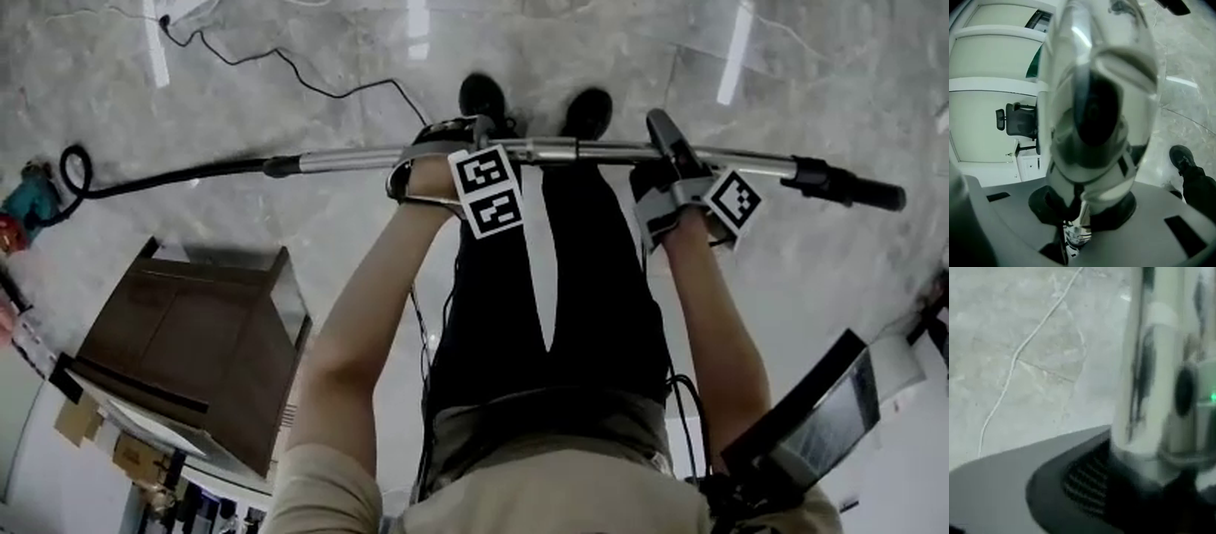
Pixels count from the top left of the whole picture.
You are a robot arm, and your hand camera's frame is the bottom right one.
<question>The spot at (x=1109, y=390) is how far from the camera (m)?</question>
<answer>about 0.520 m</answer>
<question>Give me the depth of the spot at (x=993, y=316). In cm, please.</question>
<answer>about 56.6 cm</answer>
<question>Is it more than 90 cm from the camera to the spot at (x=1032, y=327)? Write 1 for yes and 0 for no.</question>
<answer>0</answer>
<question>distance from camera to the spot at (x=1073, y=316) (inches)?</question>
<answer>about 21.1 in</answer>
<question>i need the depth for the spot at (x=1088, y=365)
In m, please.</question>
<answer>about 0.524 m</answer>
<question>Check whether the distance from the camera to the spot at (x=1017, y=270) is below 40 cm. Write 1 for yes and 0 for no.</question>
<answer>0</answer>
